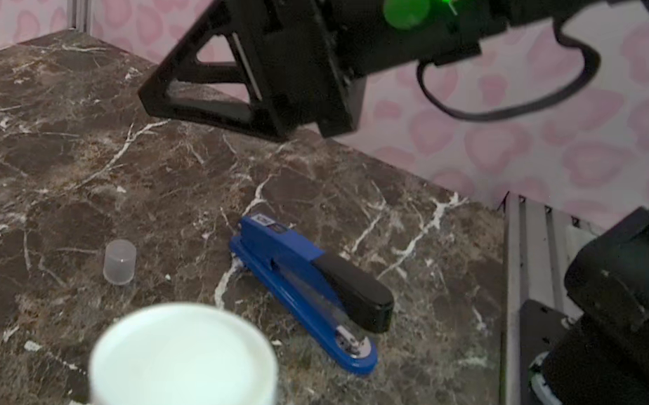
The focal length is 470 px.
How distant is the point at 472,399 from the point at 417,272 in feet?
0.411

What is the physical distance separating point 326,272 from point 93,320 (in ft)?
0.587

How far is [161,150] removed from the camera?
0.524m

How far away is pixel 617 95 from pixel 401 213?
26.8cm

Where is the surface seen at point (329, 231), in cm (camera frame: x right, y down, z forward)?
(0.0, 2.8, 51.3)

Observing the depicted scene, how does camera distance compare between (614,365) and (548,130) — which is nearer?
(614,365)

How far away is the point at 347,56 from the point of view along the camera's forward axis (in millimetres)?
198

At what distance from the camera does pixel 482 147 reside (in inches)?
27.73

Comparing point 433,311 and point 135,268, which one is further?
point 433,311

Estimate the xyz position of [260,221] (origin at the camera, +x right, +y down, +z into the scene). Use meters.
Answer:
(-0.059, 0.016, 0.425)

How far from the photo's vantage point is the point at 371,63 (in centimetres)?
20.2

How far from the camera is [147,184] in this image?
18.38 inches

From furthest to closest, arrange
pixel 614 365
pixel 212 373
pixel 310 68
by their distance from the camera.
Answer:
pixel 614 365, pixel 310 68, pixel 212 373

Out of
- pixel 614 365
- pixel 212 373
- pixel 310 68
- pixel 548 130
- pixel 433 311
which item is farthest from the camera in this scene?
pixel 548 130

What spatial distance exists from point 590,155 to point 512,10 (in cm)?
54.5

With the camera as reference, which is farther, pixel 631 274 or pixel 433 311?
pixel 433 311

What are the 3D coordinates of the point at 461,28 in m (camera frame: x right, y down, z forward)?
(0.046, -0.059, 0.190)

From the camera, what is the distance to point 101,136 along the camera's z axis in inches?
19.80

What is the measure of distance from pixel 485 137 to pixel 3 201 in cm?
58.9

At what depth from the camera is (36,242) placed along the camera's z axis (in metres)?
0.355

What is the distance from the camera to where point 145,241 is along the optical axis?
15.88 inches

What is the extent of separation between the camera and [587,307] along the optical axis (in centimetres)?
37.5

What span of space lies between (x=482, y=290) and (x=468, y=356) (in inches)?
3.62
